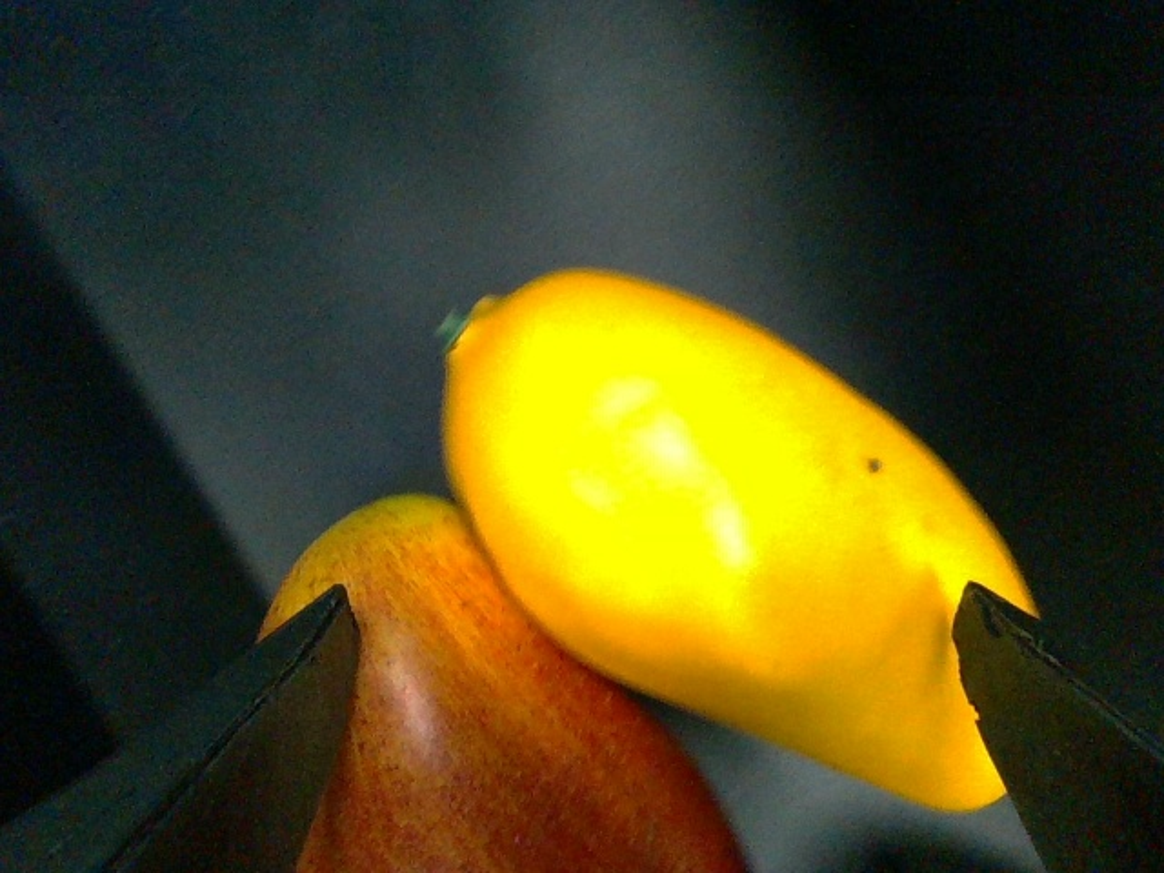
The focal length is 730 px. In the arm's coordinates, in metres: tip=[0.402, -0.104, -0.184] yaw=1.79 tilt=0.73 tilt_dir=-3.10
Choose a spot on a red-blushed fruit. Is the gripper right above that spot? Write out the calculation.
Red-blushed fruit: pixel (473, 728)
Going straight down, the gripper lands at: (639, 608)
Gap right in the picture ≈ -0.022 m
Gap up in the picture ≈ -0.016 m
Picture right, in the arm's axes = (cos(yaw), sin(yaw)) = (cos(1.79), sin(1.79)) = (-0.217, 0.976)
Picture up, in the arm's axes = (-sin(yaw), cos(yaw)) = (-0.976, -0.217)
Move = gap right × picture right + gap up × picture up = -0.022 × (-0.217, 0.976) + (-0.016) × (-0.976, -0.217) = (0.020, -0.018) m
Goal = tip + move = (0.402, -0.104) + (0.020, -0.018) = (0.422, -0.122) m
Length of the move = √(0.020² + (-0.018)²) = 0.027 m
Lined up (within 0.02 m)? 0.027 ≥ 0.02, so no
